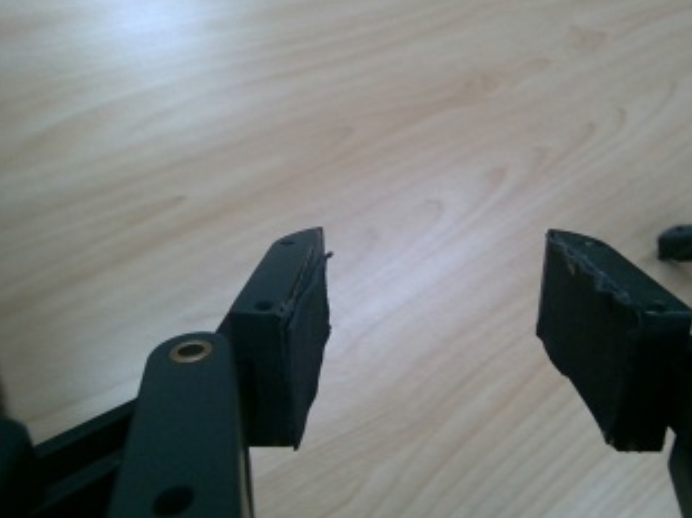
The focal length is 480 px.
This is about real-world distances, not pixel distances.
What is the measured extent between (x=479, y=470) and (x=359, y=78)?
226mm

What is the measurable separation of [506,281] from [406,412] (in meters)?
0.088

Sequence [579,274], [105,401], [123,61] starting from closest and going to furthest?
[579,274]
[105,401]
[123,61]

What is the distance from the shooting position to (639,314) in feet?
0.216

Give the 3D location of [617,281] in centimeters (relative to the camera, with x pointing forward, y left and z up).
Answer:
(7.4, -4.4, -0.4)

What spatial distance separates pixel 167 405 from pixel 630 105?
1.212 feet

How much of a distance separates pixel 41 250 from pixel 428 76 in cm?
23.2

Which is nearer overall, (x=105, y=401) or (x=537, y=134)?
(x=105, y=401)

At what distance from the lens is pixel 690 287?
26.5cm

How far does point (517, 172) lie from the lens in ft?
0.926

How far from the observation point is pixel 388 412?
210 mm

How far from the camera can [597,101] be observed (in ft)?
1.055

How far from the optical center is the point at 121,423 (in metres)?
0.071

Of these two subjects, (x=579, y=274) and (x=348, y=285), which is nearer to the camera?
(x=579, y=274)

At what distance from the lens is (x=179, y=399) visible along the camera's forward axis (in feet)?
0.203

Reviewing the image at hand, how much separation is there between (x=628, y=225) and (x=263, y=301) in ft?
0.899

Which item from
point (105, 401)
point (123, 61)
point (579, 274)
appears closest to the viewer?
point (579, 274)

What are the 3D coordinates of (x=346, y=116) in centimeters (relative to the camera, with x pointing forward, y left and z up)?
(28.0, 0.0, 8.2)

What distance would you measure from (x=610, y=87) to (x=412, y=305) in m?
0.235

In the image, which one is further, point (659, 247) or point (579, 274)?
point (659, 247)

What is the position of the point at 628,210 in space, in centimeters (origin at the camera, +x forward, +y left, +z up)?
(28.3, -17.4, 3.0)

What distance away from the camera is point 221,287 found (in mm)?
225

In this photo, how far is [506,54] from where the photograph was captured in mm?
327
